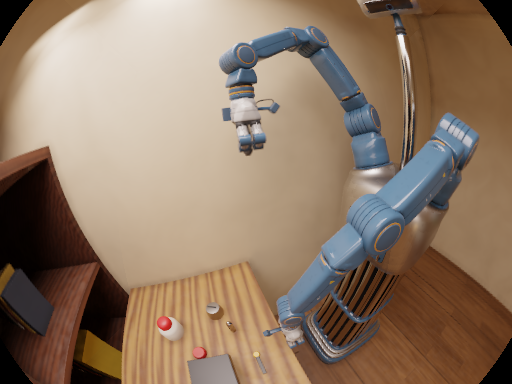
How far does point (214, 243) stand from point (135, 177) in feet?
1.465

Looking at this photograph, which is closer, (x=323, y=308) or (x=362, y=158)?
(x=362, y=158)

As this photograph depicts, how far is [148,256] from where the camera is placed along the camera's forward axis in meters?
0.684

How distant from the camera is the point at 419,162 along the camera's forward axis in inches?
9.72

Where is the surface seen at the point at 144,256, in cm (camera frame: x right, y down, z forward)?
(-52.1, 30.1, 67.7)

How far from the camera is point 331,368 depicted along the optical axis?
0.721 meters

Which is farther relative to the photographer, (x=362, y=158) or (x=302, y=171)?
(x=302, y=171)

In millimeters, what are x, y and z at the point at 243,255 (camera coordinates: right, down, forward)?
(-63, 322, 858)

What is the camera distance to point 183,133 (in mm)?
564

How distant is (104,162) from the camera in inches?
19.14

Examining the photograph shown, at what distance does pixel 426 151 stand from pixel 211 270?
96.4cm

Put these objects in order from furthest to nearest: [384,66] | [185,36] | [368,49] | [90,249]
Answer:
[384,66], [368,49], [90,249], [185,36]

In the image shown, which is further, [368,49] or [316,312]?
[316,312]

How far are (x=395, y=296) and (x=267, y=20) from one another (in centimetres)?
215.9

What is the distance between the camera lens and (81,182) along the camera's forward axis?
46.6 cm

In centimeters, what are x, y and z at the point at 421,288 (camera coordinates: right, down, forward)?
(163.3, 95.2, 101.0)

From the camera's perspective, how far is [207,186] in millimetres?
667

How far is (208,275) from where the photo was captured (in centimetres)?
81.0

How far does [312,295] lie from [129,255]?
2.591 feet

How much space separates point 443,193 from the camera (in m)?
0.265

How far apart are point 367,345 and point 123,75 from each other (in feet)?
6.848

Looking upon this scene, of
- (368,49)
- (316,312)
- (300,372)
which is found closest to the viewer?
(300,372)

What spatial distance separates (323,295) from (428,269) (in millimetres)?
2022
